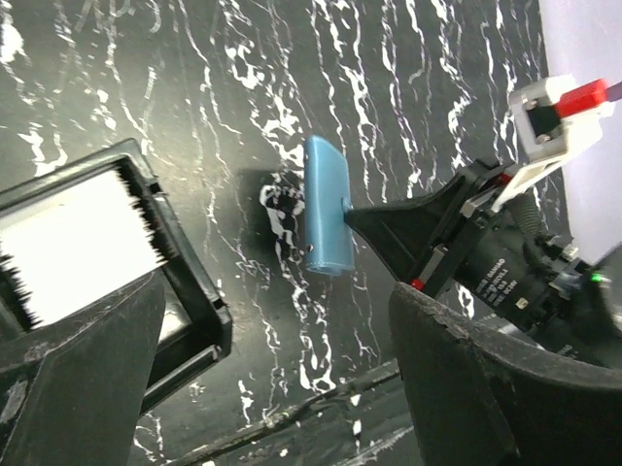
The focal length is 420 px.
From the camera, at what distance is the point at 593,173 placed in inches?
27.03

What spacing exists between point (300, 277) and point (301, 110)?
0.167 meters

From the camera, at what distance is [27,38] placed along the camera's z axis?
0.958ft

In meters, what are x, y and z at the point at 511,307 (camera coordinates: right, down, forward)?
(0.121, 0.045, 0.263)

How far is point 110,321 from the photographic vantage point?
99 mm

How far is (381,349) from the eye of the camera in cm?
47.1

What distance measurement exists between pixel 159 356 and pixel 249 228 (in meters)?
0.135

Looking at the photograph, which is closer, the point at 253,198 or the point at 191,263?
the point at 191,263

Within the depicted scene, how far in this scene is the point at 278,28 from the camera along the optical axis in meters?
0.412

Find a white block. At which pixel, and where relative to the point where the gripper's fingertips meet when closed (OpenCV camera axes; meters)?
(71, 243), offset (-0.138, -0.013, 0.106)

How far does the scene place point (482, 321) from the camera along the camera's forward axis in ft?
1.880

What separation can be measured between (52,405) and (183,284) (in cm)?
24.1

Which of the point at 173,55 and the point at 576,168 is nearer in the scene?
the point at 173,55

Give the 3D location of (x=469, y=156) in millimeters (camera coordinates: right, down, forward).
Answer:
(207, -100, 568)

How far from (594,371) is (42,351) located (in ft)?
0.325

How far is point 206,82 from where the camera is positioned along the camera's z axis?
0.369 m

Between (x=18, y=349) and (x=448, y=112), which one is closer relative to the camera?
(x=18, y=349)

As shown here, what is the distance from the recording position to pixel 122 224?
27.2 cm
